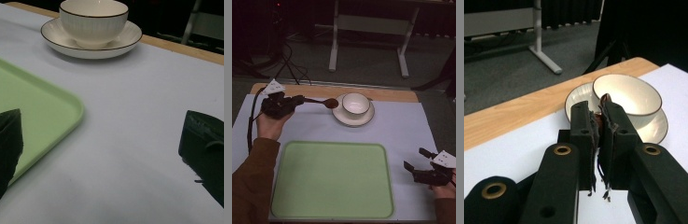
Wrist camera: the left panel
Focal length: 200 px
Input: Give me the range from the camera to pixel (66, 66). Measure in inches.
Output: Pixel (66, 66) has a depth from the camera of 12.5 in.
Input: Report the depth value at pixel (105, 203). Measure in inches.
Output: Pixel (105, 203) has a depth from the camera of 6.4 in.
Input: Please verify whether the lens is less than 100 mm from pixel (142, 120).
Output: No.
